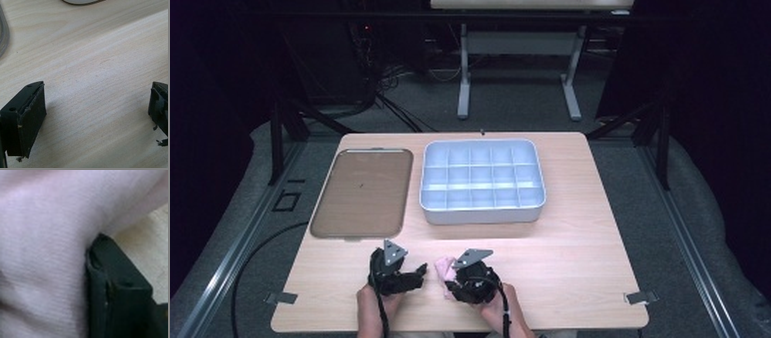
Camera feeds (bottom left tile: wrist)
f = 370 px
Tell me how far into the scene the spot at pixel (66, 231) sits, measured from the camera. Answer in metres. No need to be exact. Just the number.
0.08
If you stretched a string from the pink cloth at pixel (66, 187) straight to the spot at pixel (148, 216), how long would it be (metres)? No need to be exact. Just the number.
0.05
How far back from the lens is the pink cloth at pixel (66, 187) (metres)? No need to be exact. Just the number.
0.08
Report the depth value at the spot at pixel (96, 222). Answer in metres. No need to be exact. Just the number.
0.08
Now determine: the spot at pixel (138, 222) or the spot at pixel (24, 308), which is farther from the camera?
spot at pixel (138, 222)
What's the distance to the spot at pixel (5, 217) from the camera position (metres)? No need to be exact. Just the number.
0.08
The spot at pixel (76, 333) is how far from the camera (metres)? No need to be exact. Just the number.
0.08
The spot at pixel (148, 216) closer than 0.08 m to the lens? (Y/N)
N
